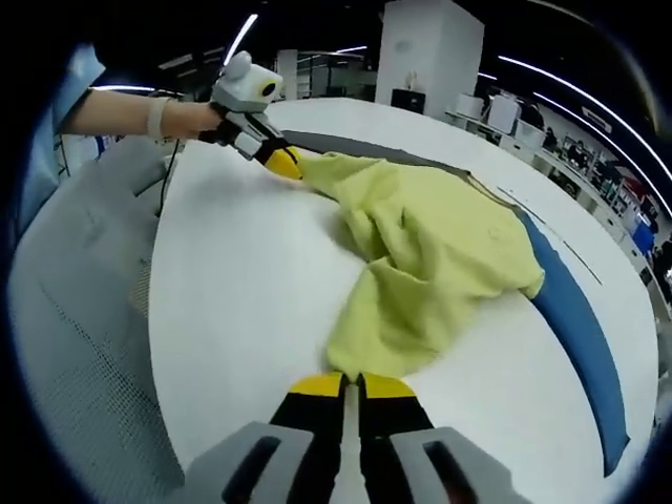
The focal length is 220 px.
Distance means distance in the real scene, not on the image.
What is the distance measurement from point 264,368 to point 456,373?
122 mm

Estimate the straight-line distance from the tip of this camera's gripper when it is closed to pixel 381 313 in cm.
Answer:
3.1

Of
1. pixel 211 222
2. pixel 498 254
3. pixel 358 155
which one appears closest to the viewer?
pixel 498 254

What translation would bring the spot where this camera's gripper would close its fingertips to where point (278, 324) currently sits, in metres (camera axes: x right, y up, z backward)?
(-0.057, 0.017, -0.013)

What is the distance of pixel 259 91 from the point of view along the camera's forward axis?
199 mm

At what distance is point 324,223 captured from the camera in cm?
21.5

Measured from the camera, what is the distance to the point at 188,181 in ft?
0.97

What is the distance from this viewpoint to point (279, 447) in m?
0.05

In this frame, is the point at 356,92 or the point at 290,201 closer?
the point at 290,201

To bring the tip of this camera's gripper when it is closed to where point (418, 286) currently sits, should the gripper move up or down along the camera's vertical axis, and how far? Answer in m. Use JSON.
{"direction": "up", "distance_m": 0.044}

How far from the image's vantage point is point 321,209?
231 mm

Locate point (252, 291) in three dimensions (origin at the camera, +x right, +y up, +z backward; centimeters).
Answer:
(-7.2, -1.7, -15.7)

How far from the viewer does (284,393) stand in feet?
0.36

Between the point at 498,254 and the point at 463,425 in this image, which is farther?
the point at 498,254

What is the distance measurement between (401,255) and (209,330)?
149 mm

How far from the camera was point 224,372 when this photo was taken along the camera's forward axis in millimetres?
114

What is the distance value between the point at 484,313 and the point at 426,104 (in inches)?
107.78

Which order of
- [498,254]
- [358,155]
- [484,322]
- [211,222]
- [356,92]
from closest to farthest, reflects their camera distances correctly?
[484,322] → [498,254] → [211,222] → [358,155] → [356,92]

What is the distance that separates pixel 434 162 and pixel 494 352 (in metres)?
0.36

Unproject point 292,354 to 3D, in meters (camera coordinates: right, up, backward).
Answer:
(-0.034, -0.053, -0.128)

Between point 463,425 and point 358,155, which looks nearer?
point 463,425

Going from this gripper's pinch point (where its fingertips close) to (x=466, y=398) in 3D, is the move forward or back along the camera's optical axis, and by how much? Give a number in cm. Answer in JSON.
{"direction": "back", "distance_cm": 1.9}

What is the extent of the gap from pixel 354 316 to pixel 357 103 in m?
1.42

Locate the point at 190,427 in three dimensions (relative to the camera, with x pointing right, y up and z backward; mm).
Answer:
(-97, -98, -83)

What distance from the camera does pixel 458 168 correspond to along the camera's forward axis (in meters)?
0.36

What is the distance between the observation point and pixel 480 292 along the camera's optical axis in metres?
0.15
